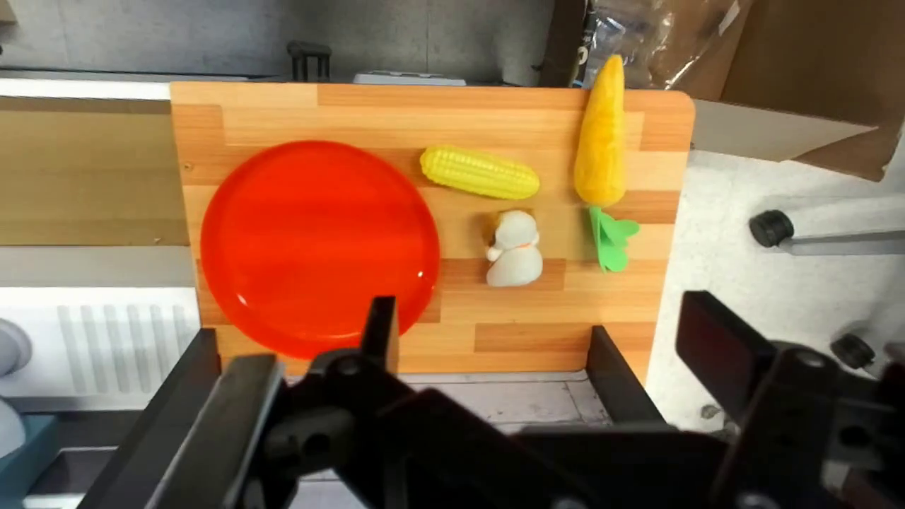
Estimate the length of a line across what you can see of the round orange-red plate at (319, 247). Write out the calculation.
Actual size ≈ 18.0 cm
Edges: (204, 276), (431, 215)
Size in pixels = √((431 − 204)² + (276 − 215)²) = 235 px
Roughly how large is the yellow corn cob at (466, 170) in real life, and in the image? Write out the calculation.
Actual size ≈ 9.2 cm
Edges: (419, 158), (538, 188)
Size in pixels = √((538 − 419)² + (188 − 158)²) = 123 px
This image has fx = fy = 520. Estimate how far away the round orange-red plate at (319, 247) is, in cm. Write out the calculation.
Distance from the camera = focal length × actual size ÷ size in pixels = 520 × 18.0 ÷ 235 = 39.8 cm
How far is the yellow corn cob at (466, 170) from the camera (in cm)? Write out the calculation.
Distance from the camera = focal length × actual size ÷ size in pixels = 520 × 9.2 ÷ 123 = 38.9 cm
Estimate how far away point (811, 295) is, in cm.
110.1
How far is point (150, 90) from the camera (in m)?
0.383
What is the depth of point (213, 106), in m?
0.378
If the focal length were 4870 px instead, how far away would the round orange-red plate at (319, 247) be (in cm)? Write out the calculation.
Distance from the camera = focal length × actual size ÷ size in pixels = 4870 × 18.0 ÷ 235 = 373.0 cm
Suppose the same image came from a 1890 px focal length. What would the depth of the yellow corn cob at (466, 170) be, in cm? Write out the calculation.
Distance from the camera = focal length × actual size ÷ size in pixels = 1890 × 9.2 ÷ 123 = 141.4 cm
